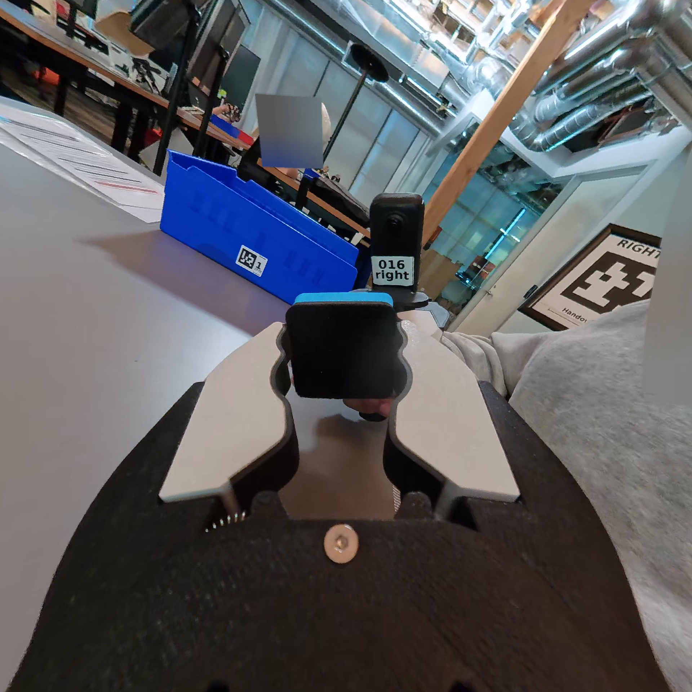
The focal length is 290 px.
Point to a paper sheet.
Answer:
[74, 157]

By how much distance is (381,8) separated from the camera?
3498 mm

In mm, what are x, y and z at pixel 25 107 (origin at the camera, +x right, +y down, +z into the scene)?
(-549, -408, 497)

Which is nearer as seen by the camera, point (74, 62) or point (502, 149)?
point (74, 62)

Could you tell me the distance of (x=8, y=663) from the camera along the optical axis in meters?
0.094

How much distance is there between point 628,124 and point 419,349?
4.372 m

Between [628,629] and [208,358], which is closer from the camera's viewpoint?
[628,629]

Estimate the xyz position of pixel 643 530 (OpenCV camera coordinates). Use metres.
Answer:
(0.197, 0.122, 0.192)

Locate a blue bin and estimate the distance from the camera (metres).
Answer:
(258, 239), 0.399 metres

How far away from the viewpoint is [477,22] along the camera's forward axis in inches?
126.42

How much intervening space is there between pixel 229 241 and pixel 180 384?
0.259 m

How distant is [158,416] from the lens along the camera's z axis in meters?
0.190

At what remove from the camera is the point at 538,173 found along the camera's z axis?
410.4 centimetres

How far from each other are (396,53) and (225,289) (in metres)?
5.569

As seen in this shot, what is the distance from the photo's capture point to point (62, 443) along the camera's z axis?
0.491 feet

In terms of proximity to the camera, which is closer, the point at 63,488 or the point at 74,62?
the point at 63,488

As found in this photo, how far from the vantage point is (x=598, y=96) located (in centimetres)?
240.2

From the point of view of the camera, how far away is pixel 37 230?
0.269 metres

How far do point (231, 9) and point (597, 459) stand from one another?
5.227 feet
